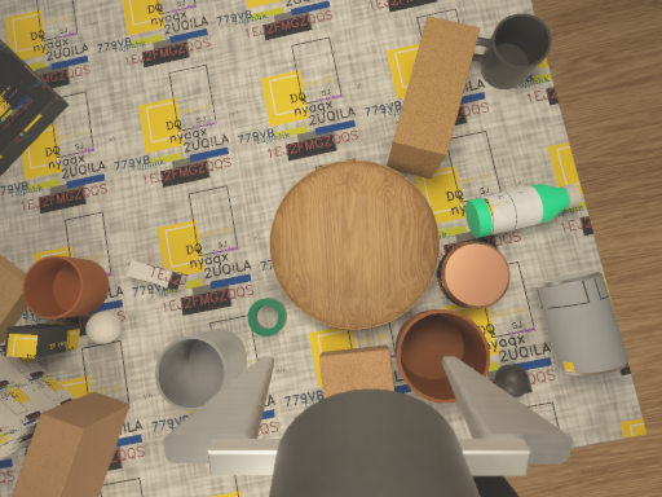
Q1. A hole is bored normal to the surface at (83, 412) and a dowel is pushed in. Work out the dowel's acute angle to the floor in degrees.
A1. 0°

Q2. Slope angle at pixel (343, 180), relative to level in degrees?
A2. 24°

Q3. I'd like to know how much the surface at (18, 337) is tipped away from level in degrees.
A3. 0°

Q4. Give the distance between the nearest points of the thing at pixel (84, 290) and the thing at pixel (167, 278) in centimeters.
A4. 4.0 cm

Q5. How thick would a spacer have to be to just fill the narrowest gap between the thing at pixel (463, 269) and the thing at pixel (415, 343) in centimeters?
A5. 1.6 cm

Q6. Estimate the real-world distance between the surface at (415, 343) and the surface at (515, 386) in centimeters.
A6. 12.5 cm

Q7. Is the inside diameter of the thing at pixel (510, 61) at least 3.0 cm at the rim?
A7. yes

